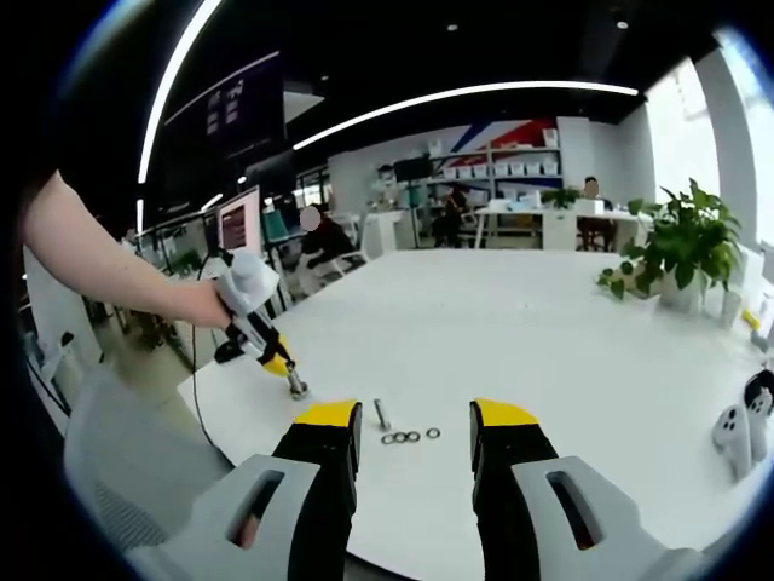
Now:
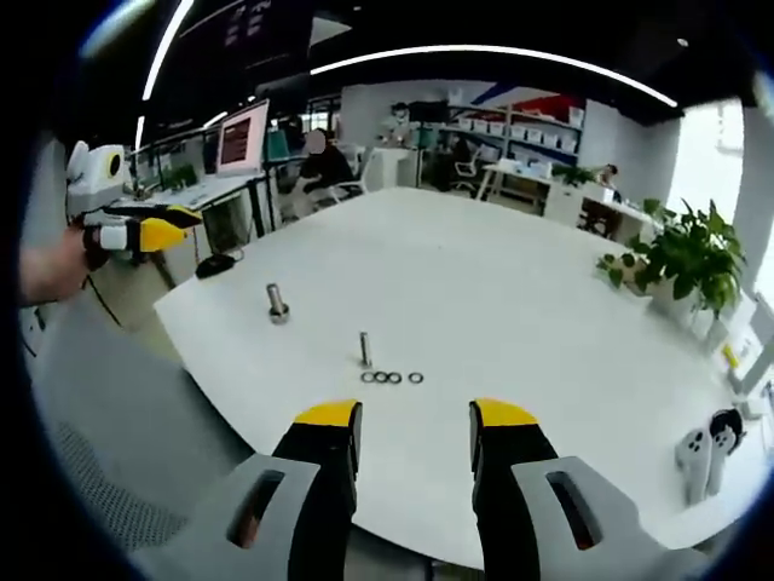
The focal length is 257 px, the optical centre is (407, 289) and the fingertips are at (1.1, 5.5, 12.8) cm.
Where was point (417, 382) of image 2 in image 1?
[434, 437]
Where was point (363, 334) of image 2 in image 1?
[377, 401]
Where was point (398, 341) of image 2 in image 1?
[412, 402]
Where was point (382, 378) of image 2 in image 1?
[402, 438]
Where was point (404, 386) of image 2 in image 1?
[422, 443]
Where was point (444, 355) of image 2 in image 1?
[457, 403]
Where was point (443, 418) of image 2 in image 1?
[461, 465]
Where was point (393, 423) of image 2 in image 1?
[414, 477]
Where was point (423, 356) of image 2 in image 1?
[438, 409]
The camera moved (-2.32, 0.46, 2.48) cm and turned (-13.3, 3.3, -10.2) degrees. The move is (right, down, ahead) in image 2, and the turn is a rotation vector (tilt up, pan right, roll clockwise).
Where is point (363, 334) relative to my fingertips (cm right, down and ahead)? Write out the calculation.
Same point in image 1: (377, 401)
Lens distortion: too large to triangulate
Depth ~ 29.7 cm
Right of the camera ~ -5.2 cm
Down from the camera ~ 5.3 cm
Offset = (right, down, depth) - fingertips = (-5.2, 5.3, 29.7) - (1.1, 5.5, 12.8) = (-6.3, -0.2, 16.9) cm
Between the fingers? no
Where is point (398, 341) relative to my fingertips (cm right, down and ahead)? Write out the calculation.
Same point in image 1: (412, 402)
Lens distortion: too large to triangulate
Depth ~ 36.9 cm
Right of the camera = (x - centre x) * depth / focal length = (398 - 407) * 36.9 / 257 = -1.3 cm
Down from the camera = (y - centre y) * depth / focal length = (341 - 289) * 36.9 / 257 = 7.5 cm
Offset = (right, down, depth) - fingertips = (-1.3, 7.5, 36.9) - (1.1, 5.5, 12.8) = (-2.4, 2.0, 24.1) cm
Between the fingers? no
